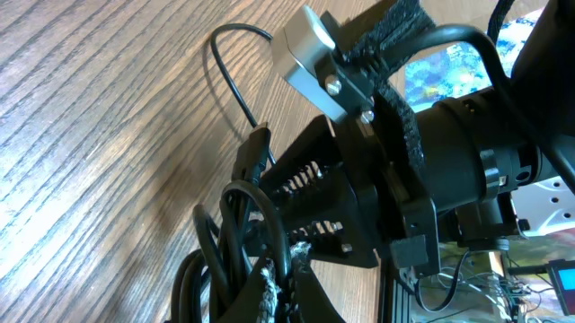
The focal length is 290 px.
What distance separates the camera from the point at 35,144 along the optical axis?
0.15 metres

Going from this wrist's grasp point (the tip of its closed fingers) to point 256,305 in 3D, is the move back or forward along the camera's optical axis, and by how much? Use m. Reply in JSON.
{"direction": "back", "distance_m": 0.035}

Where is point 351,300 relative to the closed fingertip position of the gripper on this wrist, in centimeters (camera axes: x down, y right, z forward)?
(12.7, 7.5, 24.2)

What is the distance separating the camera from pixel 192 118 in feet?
0.74

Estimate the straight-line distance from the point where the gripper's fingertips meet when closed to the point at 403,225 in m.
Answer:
0.06

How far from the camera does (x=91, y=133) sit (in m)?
0.17

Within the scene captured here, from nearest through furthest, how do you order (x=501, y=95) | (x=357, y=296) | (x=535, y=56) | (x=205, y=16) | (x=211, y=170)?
1. (x=535, y=56)
2. (x=501, y=95)
3. (x=211, y=170)
4. (x=205, y=16)
5. (x=357, y=296)

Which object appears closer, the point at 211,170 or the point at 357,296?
the point at 211,170

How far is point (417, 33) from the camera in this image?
10.0 cm

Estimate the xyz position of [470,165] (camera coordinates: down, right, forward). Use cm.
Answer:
(0.2, 8.7, 13.8)

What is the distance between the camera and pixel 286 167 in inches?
7.21

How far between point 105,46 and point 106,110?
0.04 m

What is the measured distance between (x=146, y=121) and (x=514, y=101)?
0.684 ft

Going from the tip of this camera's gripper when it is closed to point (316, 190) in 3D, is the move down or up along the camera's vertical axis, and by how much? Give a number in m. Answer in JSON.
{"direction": "up", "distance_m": 0.020}

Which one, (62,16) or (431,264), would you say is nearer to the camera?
(431,264)

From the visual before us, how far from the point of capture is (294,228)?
0.15 metres

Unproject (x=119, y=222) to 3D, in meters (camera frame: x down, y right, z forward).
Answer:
(0.035, -0.099, 0.170)

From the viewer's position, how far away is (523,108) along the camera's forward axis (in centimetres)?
12.9

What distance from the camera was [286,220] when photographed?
0.488 feet

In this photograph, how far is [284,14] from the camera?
370mm

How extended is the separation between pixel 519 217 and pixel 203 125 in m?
0.36

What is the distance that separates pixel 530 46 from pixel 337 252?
0.13 m

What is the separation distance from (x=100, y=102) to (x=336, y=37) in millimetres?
149

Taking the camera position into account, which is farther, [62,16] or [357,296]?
[357,296]

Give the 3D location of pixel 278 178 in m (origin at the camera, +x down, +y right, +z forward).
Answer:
(0.010, -0.006, 0.186)

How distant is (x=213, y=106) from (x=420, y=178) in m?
0.18

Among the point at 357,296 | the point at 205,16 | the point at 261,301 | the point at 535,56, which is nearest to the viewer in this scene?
the point at 261,301
